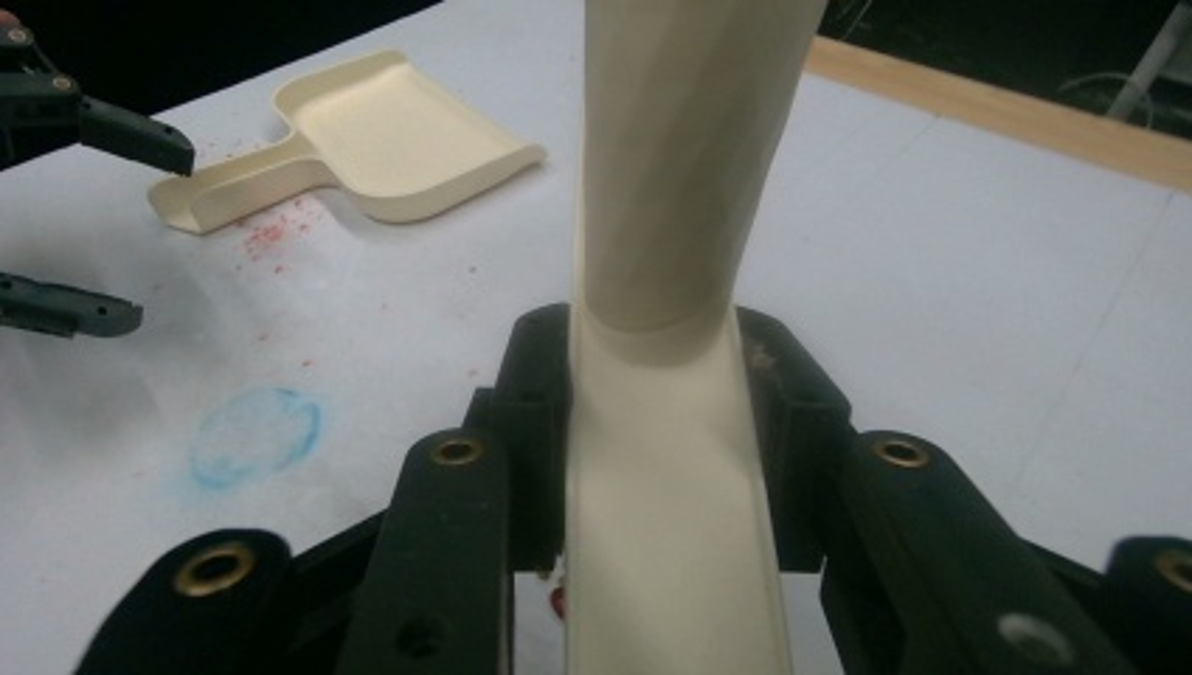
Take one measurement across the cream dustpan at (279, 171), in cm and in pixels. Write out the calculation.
True span: about 18.4 cm
Edge pixels: (155, 209), (476, 113)
Span in pixels = sqrt((476 - 155)^2 + (209 - 113)^2) = 335 px
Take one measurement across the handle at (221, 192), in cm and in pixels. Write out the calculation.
True span: about 8.8 cm
Edge pixels: (158, 216), (320, 157)
Span in pixels = sqrt((320 - 158)^2 + (216 - 157)^2) = 172 px
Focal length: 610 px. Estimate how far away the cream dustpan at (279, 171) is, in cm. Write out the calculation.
Depth = focal length * true span / span in pixels = 610 * 18.4 / 335 = 33.5 cm
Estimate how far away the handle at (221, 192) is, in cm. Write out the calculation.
Depth = focal length * true span / span in pixels = 610 * 8.8 / 172 = 31.2 cm
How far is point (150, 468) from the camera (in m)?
0.227
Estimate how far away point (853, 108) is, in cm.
37.6
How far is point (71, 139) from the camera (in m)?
0.245
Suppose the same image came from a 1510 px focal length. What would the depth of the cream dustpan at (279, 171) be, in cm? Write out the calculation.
Depth = focal length * true span / span in pixels = 1510 * 18.4 / 335 = 82.9 cm
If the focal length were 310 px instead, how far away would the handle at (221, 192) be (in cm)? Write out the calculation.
Depth = focal length * true span / span in pixels = 310 * 8.8 / 172 = 15.9 cm
